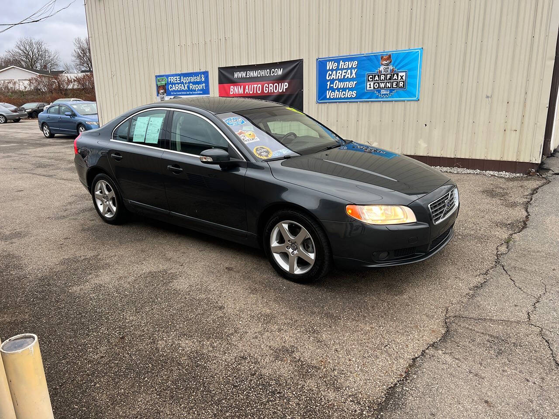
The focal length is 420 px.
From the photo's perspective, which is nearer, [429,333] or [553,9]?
[429,333]

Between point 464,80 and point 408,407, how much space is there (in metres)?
7.16

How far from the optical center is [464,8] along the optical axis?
25.2 feet

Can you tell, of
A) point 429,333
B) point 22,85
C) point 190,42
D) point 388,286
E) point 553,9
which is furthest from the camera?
point 22,85

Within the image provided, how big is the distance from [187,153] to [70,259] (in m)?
1.70

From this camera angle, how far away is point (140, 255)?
461 cm

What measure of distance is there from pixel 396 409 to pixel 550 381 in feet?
3.21

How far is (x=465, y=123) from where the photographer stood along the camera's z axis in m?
8.12

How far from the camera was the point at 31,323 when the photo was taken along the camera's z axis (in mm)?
3309

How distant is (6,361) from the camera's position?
1659 millimetres

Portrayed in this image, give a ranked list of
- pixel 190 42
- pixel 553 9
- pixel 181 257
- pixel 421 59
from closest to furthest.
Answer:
pixel 181 257 → pixel 553 9 → pixel 421 59 → pixel 190 42

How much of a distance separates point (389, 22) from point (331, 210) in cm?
653

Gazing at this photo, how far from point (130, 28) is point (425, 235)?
1239cm

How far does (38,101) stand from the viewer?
42.4 m

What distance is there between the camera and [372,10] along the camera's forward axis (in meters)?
8.62

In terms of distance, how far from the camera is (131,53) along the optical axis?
42.9ft

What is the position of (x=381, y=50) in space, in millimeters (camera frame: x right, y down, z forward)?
(2093, -3267, 8711)

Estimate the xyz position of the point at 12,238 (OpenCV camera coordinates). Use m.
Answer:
(-3.32, 0.37, 5.26)

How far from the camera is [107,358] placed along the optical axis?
9.36 ft

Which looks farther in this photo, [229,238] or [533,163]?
[533,163]

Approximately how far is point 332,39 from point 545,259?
6.72m

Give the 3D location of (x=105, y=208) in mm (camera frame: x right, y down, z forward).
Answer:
(-2325, -15, 5672)

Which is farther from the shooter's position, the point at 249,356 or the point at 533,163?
the point at 533,163
